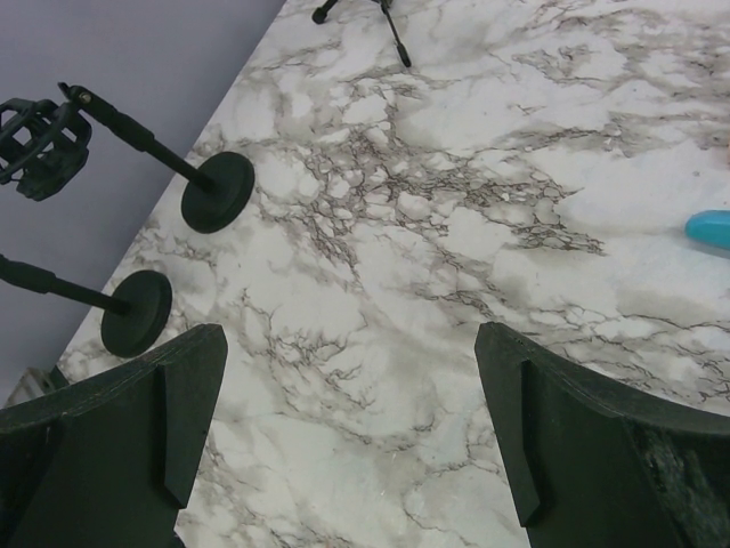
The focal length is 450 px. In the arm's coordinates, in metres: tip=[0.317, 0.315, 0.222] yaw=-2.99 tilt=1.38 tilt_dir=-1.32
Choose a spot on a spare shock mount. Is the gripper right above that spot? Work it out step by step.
Spare shock mount: pixel (40, 143)
Spot straight below the gripper: (495, 424)
Gap right in the picture ≈ -0.294 m
Gap up in the picture ≈ 0.220 m
Picture right, in the arm's axes = (cos(yaw), sin(yaw)) = (cos(-2.99), sin(-2.99)) = (-0.989, -0.151)
Picture up, in the arm's axes = (-sin(yaw), cos(yaw)) = (0.151, -0.989)
Move = gap right · picture right + gap up · picture up = -0.294 · (-0.989, -0.151) + 0.220 · (0.151, -0.989) = (0.324, -0.173) m
Goal = tip + move = (0.317, 0.315) + (0.324, -0.173) = (0.641, 0.142) m
Length of the move = √(0.324² + (-0.173)²) = 0.367 m
Lined up (within 0.02 m)? 0.367 ≥ 0.02, so no
